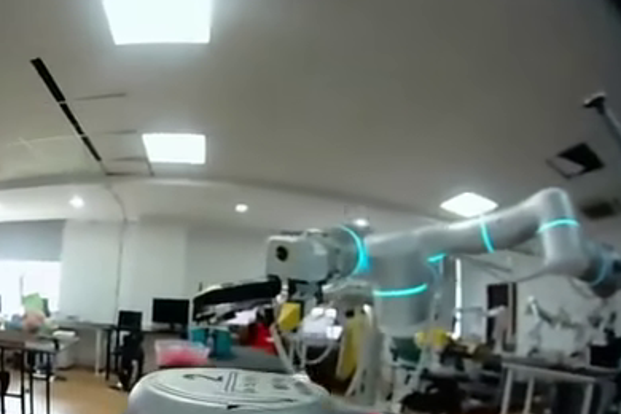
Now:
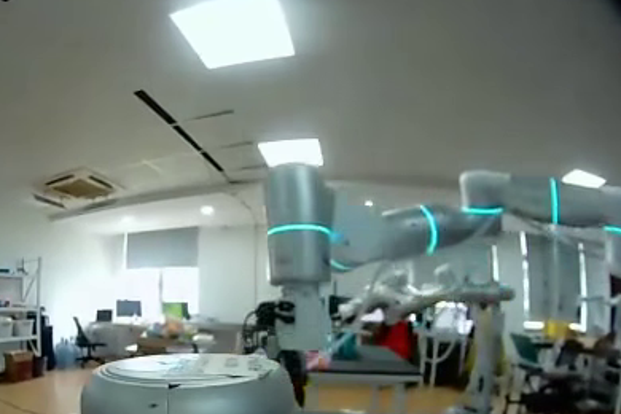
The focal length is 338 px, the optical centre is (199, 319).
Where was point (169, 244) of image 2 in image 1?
[34, 236]
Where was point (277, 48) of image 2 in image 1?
[193, 33]
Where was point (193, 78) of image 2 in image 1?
[96, 54]
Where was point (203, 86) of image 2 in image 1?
[103, 64]
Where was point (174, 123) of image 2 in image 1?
[62, 101]
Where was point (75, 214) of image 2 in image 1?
out of view
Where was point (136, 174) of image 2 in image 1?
[12, 155]
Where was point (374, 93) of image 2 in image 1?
[278, 95]
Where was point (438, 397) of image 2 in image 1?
hidden
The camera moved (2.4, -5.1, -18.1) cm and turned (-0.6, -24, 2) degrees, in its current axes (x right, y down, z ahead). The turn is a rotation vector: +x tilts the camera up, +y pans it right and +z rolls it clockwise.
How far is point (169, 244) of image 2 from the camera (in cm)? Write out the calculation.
Match in image 1: (34, 236)
Lens distortion: too large to triangulate
Depth ~ 546.5 cm
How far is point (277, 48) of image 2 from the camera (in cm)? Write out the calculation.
Match in image 1: (193, 33)
Lens distortion: too large to triangulate
Depth ~ 150.1 cm
